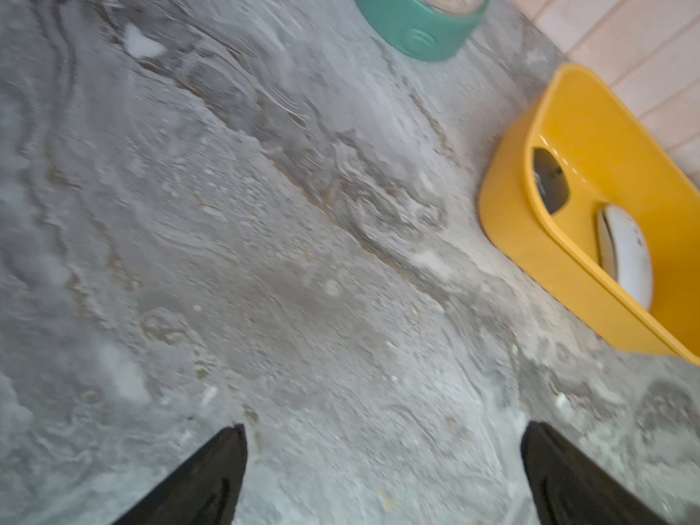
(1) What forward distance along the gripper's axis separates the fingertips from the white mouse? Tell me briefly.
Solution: It's 19.0 centimetres.
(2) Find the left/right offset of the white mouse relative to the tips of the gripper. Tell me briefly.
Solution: From here, 22.3 centimetres right.
